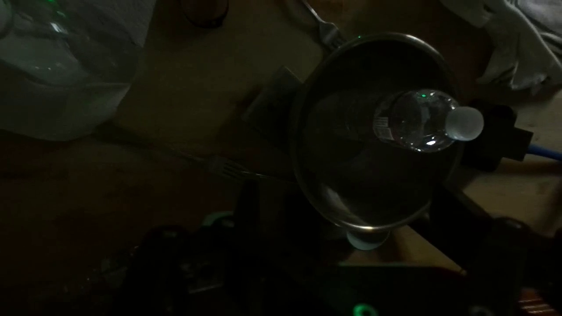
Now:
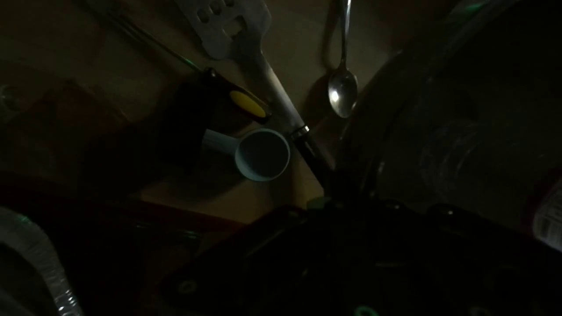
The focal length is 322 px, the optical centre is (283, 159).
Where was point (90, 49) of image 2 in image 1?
[214, 198]
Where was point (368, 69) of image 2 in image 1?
hidden
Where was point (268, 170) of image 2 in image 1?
[374, 243]
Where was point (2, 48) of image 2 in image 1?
[154, 220]
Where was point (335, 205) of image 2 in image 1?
on the gripper
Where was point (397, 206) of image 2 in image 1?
on the gripper
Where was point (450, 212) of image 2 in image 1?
on the gripper
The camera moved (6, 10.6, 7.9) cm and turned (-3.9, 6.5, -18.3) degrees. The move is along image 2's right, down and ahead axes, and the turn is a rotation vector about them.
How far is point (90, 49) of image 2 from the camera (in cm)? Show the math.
Match in image 1: (214, 198)
Lens distortion: small
With the camera's turn undone = (214, 198) rotated by (3.9, -6.5, 18.3) degrees = (170, 147)
Shift in y = 147 − 49 = 98 px
Pixels from centre = 147 − 159 = -12 px
Depth = (focal length × move down − pixels from centre × move ahead) / shift = (322 × 10.6 − (-12) × 7.9) / 98 = (3413.2 − (-94.8)) / 98 = 3508 / 98 = 35.8 cm
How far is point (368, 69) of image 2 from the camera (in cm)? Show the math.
Match in image 1: hidden, so can't triangulate
Depth by eye ≈ 42.6 cm
